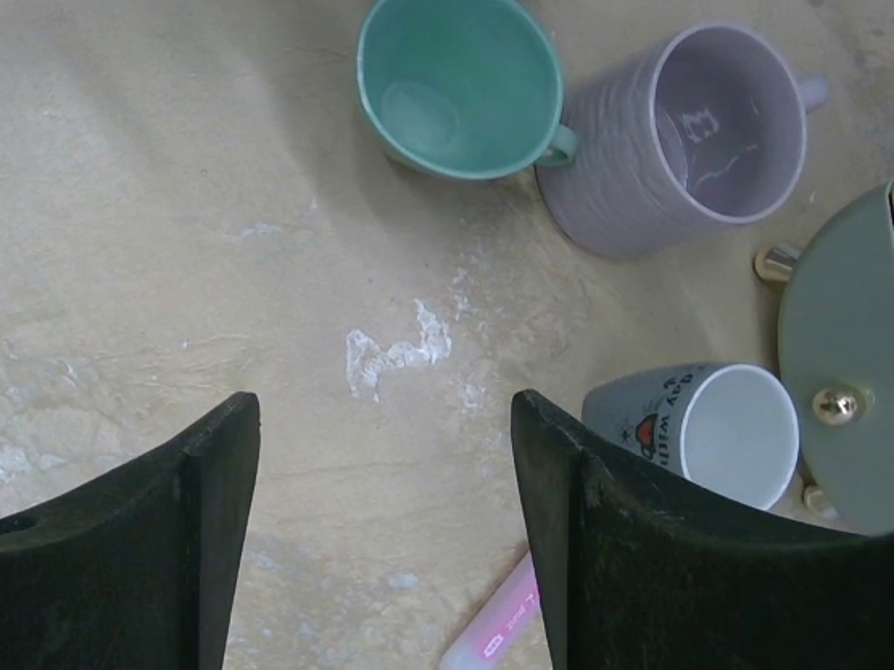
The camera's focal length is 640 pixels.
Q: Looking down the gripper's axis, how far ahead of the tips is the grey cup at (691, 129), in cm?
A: About 22.3 cm.
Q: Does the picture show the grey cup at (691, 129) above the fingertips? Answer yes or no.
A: Yes.
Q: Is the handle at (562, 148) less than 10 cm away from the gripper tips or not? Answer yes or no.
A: No.
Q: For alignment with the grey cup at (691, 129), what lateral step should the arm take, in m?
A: 0.168 m to the right.
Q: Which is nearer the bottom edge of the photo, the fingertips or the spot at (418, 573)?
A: The spot at (418, 573).
